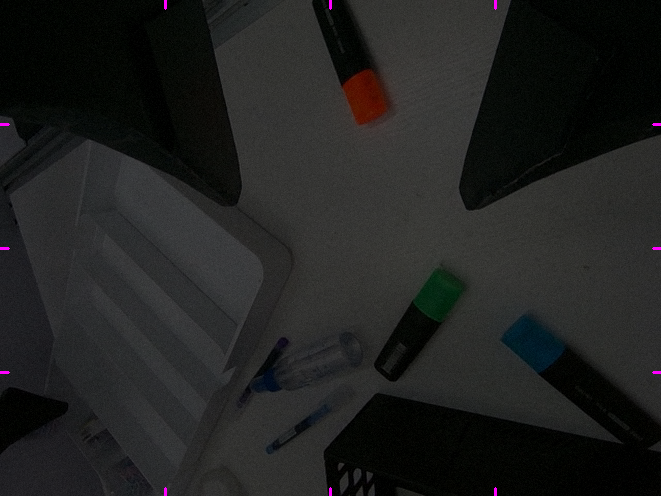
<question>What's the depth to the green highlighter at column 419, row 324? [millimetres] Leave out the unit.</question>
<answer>309</answer>
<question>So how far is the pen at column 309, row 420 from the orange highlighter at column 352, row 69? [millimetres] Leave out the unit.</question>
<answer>318</answer>
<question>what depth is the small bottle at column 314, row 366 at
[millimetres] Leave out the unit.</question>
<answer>355</answer>
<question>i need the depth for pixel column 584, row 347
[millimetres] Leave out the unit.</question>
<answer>268</answer>
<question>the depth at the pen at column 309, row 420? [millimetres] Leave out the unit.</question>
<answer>394</answer>
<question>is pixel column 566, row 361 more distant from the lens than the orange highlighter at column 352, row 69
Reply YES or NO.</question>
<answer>NO</answer>
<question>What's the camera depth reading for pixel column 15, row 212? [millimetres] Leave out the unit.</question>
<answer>649</answer>
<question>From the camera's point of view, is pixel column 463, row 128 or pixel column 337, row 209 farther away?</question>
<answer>pixel column 337, row 209</answer>
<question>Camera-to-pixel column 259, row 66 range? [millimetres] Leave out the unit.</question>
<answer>363</answer>
